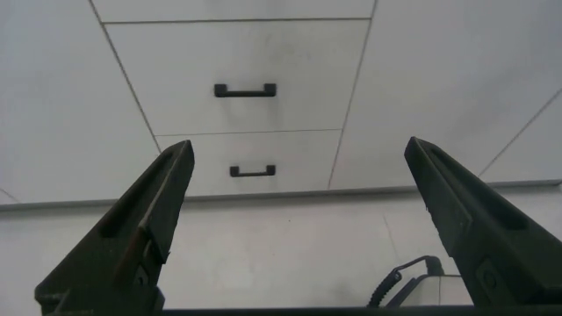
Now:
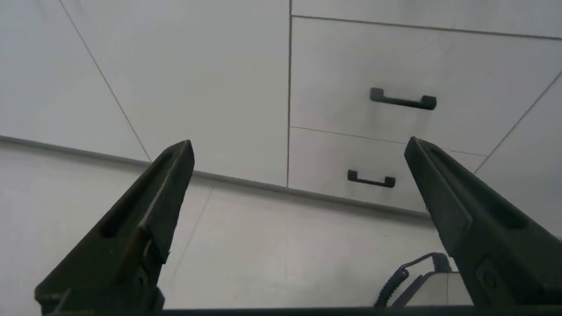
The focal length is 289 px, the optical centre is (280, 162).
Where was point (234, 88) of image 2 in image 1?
[76, 105]
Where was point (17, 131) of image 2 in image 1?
out of view
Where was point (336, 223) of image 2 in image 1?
[240, 220]
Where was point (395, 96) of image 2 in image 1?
[239, 88]
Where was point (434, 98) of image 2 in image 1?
[274, 85]
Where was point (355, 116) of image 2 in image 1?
[211, 113]
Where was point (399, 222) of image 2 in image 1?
[300, 206]
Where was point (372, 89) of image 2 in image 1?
[215, 86]
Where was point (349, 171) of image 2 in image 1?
[231, 168]
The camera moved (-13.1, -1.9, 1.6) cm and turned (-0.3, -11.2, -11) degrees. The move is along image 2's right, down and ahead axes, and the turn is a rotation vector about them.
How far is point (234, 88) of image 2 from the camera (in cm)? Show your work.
Match in image 1: (76, 105)
Lens distortion: small
With the camera's turn undone = (76, 105) rotated by (0.3, 11.2, 11) degrees = (163, 80)
Shift in x = 163 - 234 = -71 px
Pixels from centre = 163 - 280 = -117 px
Depth = (focal length * move right - pixels from centre * move ahead) / shift = (289 * (-13.1) - (-117) * 1.6) / (-71) = (-3785.9 - (-187.2)) / (-71) = -3598.7 / (-71) = 50.7 cm
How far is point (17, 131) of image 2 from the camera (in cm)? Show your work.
Match in image 1: out of view, so can't triangulate
Depth ~ 78.0 cm
